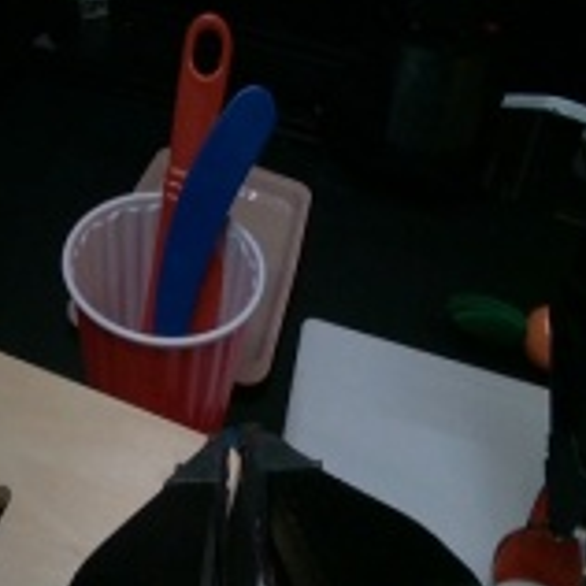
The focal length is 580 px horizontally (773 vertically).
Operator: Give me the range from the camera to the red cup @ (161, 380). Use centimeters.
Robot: approximately 25.3 cm
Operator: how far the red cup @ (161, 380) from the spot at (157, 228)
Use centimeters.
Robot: approximately 8.0 cm
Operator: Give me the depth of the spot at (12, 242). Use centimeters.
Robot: approximately 42.7 cm
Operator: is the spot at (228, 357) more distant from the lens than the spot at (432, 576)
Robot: yes
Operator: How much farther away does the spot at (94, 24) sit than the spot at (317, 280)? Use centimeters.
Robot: approximately 22.1 cm
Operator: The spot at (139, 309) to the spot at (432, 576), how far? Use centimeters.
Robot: approximately 26.4 cm
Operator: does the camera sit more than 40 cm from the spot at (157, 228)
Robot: no
